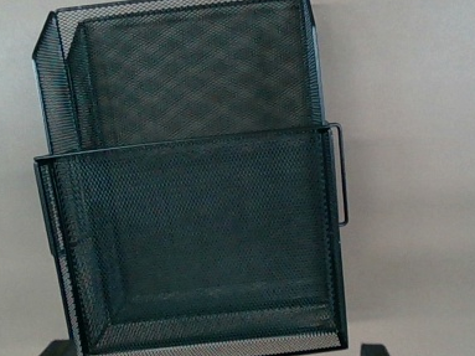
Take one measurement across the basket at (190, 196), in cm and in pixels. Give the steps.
True size ≈ 25.3 cm
Edge pixels: (41, 196), (334, 164)
Size in pixels = √((334 − 41)² + (196 − 164)²) = 295 px
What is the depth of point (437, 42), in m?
0.526
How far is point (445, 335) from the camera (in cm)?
58.3
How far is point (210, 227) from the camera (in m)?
0.558
